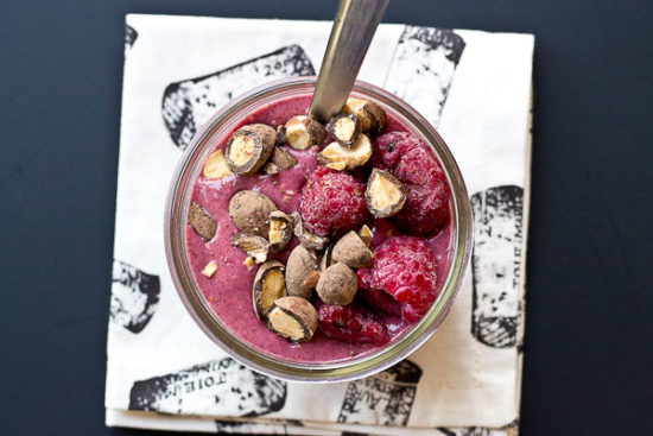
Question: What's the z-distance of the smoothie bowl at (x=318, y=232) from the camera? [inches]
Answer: 11.0

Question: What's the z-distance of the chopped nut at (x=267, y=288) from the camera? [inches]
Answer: 11.3

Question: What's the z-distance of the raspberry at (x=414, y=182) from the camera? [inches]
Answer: 11.1

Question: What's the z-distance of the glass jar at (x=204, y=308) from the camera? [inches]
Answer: 11.6

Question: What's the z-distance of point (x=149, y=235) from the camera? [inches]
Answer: 13.2

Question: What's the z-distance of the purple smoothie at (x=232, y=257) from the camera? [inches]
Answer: 11.5

